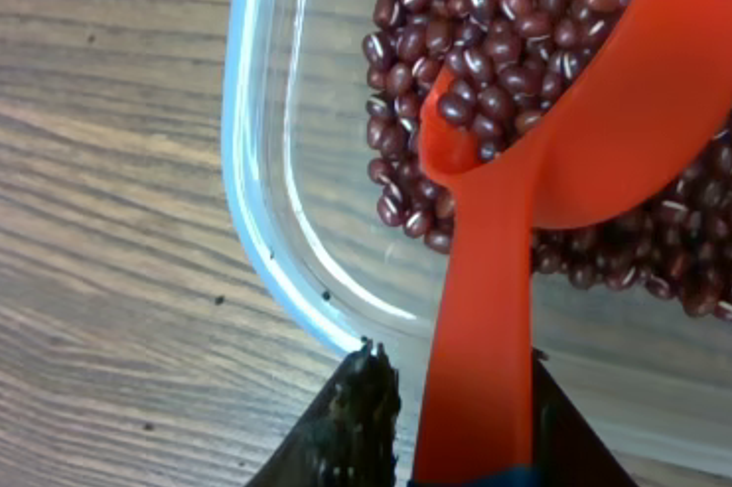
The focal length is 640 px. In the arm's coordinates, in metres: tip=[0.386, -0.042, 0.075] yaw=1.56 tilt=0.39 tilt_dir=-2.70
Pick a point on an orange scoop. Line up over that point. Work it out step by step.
Orange scoop: pixel (630, 125)
Going straight down, the gripper lands at: (455, 387)
Error right in the image ≈ 0.027 m
Error up in the image ≈ 0.038 m
Image right, in the arm's axes = (cos(yaw), sin(yaw)) = (cos(1.56), sin(1.56)) = (0.011, 1.000)
Image up, in the arm's axes = (-sin(yaw), cos(yaw)) = (-1.000, 0.011)
Move = error right · image right + error up · image up = 0.027 · (0.011, 1.000) + 0.038 · (-1.000, 0.011) = (-0.038, 0.027) m
New position = tip + move = (0.386, -0.042) + (-0.038, 0.027) = (0.348, -0.015) m
Length of the move = √((-0.038)² + 0.027²) = 0.047 m
Already lined up (within 0.02 m)? 0.047 ≥ 0.02, so no
